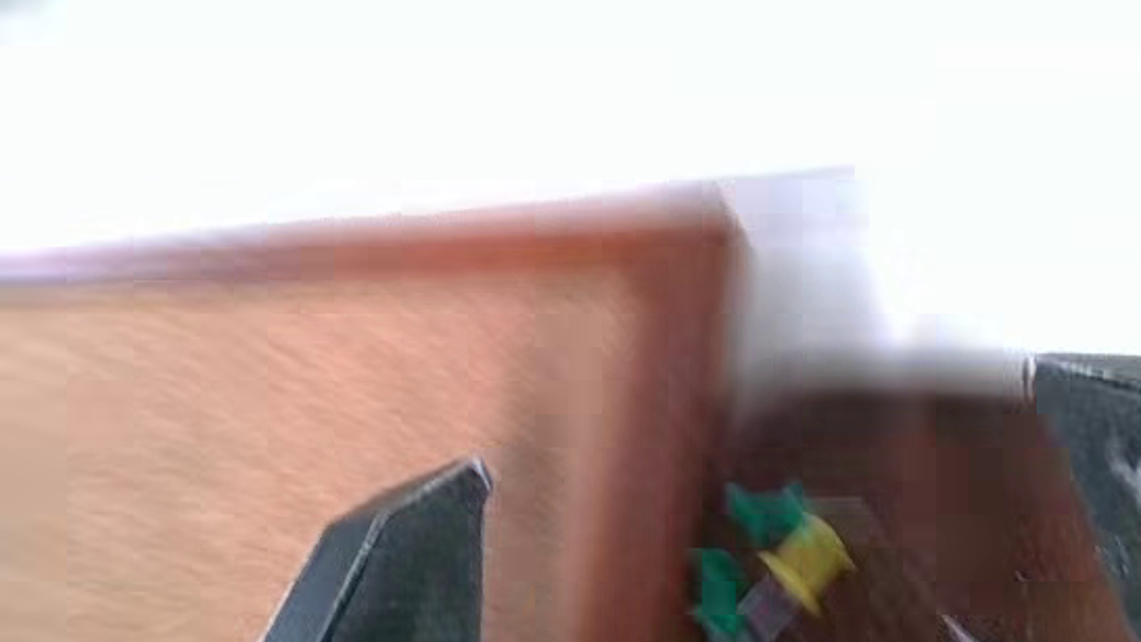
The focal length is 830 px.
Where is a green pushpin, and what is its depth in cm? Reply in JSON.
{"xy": [767, 517], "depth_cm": 16.5}
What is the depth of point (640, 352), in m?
0.183
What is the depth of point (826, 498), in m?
0.166
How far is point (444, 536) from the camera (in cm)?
9.1
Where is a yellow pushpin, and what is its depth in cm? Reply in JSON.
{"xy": [809, 559], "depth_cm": 16.1}
